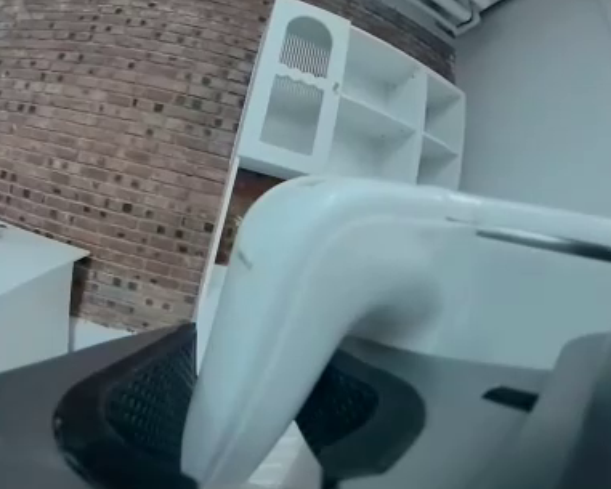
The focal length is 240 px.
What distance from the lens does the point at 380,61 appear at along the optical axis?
3.082 feet

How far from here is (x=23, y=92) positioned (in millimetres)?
497

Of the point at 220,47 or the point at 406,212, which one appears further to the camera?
the point at 220,47

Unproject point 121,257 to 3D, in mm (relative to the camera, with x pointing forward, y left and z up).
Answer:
(883, 809, -87)

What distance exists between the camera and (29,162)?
23.87 inches

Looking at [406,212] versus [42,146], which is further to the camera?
[42,146]

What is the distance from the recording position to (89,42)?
1.928 ft

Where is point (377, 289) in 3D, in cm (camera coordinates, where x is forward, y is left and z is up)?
(7.1, -2.0, -1.3)

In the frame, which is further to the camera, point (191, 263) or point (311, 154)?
point (191, 263)

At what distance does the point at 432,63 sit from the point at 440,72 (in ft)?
0.288

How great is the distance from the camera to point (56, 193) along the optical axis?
701 mm

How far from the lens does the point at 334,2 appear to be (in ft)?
3.340

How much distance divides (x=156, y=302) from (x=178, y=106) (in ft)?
3.033

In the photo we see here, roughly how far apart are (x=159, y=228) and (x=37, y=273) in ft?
1.727

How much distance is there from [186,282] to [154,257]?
0.626 ft

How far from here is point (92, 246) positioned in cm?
81.8

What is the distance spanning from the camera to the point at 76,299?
2.715 ft

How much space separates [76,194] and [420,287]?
4.094 ft

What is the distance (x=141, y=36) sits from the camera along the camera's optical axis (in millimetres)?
693

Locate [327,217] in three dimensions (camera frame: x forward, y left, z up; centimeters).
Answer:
(6.5, -0.6, 0.7)

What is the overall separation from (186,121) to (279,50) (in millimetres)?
509
